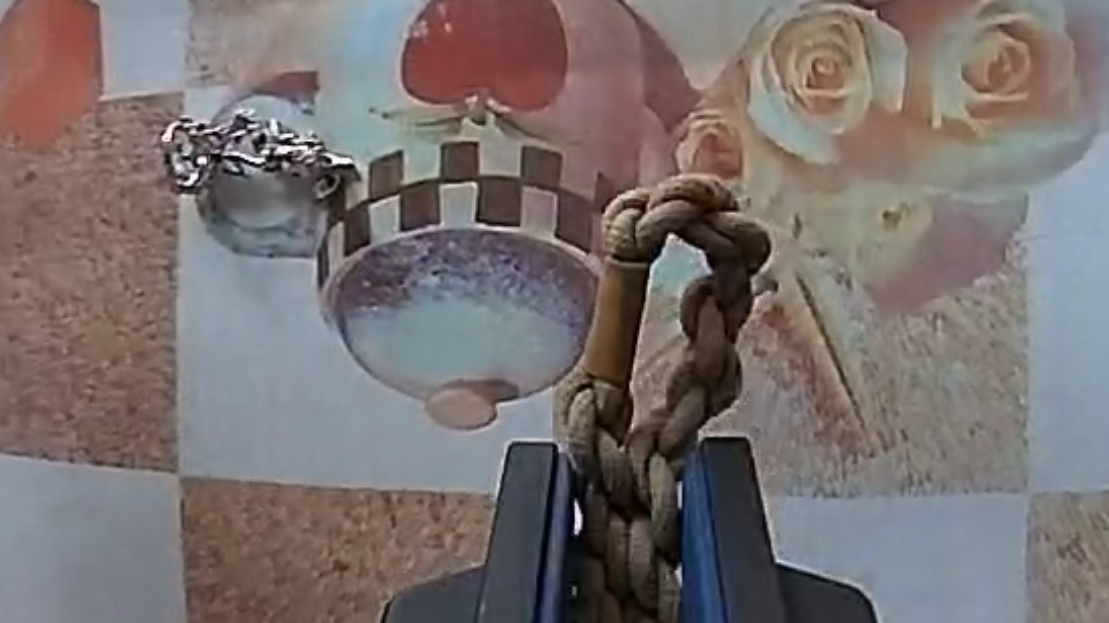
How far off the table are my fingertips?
The drop is 0.044 m.
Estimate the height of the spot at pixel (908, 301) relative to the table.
Its height is 0.000 m.
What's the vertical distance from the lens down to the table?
It's 0.171 m up.
